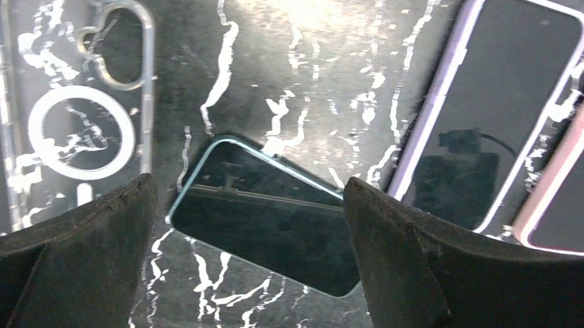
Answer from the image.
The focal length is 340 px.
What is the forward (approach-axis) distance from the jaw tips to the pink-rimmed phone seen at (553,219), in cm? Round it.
3
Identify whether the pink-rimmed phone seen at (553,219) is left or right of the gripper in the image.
right
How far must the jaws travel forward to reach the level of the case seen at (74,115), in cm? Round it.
5
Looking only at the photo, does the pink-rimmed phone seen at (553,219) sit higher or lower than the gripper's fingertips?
Lower.
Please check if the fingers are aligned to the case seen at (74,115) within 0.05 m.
No.
